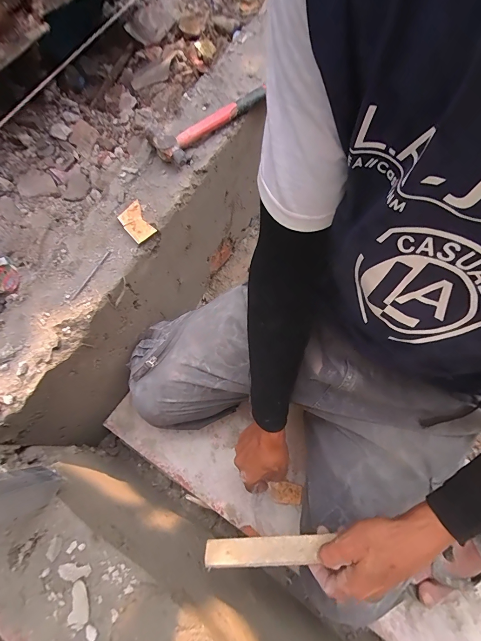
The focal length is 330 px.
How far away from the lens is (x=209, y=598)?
1.345 ft

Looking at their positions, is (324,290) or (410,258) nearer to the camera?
(410,258)

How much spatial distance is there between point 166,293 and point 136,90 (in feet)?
2.45

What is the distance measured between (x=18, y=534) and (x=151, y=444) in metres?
0.25

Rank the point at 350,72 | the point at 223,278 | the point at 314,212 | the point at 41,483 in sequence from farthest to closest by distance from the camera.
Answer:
the point at 223,278, the point at 41,483, the point at 314,212, the point at 350,72

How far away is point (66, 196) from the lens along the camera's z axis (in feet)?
2.97

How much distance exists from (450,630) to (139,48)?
160.7 centimetres

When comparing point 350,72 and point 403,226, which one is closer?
point 350,72

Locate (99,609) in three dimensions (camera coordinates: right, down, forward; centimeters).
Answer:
(-15.6, 32.0, 36.5)

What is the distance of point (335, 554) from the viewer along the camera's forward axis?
0.36m

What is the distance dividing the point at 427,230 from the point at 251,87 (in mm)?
530

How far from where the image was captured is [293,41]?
0.698 ft

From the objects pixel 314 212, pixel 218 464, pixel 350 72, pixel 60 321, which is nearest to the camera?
pixel 350 72

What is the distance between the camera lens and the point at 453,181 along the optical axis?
0.647ft

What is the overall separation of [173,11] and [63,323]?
1.11 metres

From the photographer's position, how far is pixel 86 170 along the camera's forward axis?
37.10 inches

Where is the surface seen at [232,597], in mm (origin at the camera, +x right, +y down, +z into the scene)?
(-11, 378, 451)

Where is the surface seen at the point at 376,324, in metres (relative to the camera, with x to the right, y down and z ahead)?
(0.145, 0.004, 0.352)

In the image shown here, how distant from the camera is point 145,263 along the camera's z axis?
534mm

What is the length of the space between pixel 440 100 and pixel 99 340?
0.49 meters

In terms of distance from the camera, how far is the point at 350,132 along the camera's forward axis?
227 millimetres

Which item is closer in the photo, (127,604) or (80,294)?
(127,604)

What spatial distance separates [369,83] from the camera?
195mm
